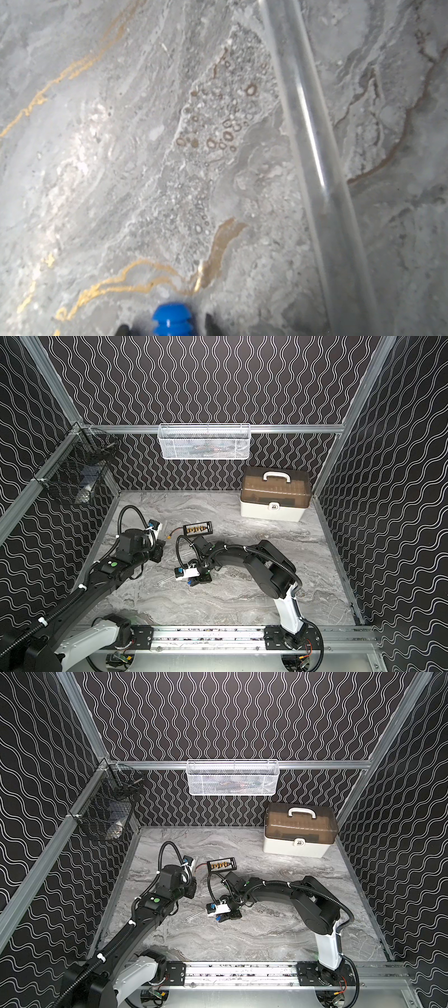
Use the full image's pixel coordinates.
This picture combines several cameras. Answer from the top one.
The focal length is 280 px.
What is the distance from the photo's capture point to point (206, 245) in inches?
3.94

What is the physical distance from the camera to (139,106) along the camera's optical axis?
0.350ft

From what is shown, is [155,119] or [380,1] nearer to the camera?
[155,119]

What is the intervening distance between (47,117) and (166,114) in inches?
1.85

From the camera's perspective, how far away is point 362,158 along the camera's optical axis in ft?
0.38

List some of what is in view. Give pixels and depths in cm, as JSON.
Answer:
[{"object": "capped tube", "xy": [316, 157], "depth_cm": 11.4}, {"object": "marble desk", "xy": [2, 157], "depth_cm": 9.4}]

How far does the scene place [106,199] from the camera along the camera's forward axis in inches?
3.83

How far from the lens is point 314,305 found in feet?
0.34

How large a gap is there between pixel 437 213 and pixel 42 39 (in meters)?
0.16

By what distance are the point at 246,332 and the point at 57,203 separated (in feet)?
0.27

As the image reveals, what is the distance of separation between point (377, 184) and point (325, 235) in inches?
1.09

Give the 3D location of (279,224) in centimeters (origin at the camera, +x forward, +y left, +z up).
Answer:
(10.6, -1.9, -2.0)

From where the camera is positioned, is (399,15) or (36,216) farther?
(399,15)

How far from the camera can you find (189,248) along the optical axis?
0.10 metres

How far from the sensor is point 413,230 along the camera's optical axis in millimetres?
114

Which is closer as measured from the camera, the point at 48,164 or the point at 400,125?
the point at 48,164

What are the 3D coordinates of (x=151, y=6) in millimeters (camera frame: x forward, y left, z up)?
(117, 31, 63)

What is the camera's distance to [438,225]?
0.12 meters
